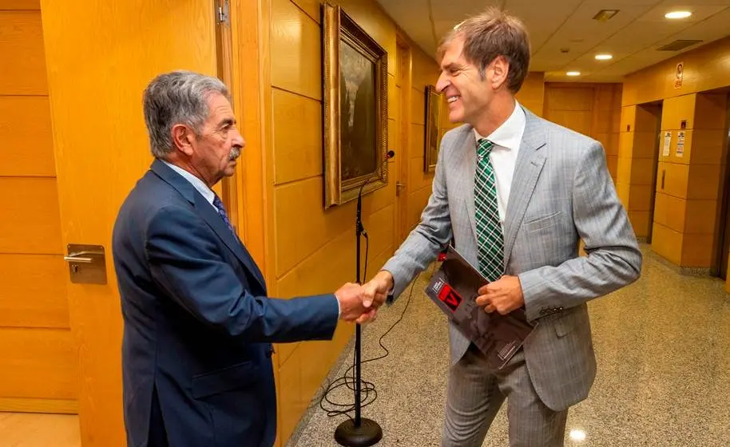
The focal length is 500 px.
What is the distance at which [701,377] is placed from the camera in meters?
3.21

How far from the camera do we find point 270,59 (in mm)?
2029

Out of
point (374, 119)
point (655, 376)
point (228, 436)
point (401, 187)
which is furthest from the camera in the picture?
point (401, 187)

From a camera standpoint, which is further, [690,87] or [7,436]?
[690,87]

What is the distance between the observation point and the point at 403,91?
18.1ft

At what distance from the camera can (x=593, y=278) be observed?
4.05 ft

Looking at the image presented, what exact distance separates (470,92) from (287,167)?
114 cm

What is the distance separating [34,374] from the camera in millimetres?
2756

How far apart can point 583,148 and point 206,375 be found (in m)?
1.07

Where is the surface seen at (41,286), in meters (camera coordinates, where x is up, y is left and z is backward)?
(-0.34, 1.74, -2.71)

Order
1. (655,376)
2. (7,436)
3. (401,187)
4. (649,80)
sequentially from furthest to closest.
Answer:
(649,80) → (401,187) → (655,376) → (7,436)

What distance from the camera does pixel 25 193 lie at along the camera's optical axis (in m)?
2.64

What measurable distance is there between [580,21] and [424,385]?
368 centimetres

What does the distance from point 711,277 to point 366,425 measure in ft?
16.9

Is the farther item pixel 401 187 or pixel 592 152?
pixel 401 187

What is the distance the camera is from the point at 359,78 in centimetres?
337

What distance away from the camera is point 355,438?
8.09 feet

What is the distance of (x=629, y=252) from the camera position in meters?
1.24

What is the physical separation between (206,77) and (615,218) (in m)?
1.08

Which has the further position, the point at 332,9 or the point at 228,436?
the point at 332,9

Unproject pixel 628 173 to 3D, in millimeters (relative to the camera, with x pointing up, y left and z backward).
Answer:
(782, -4137, -7867)

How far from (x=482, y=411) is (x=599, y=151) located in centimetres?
84

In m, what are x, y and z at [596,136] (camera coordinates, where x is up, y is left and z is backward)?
(1.73, -4.56, -9.91)
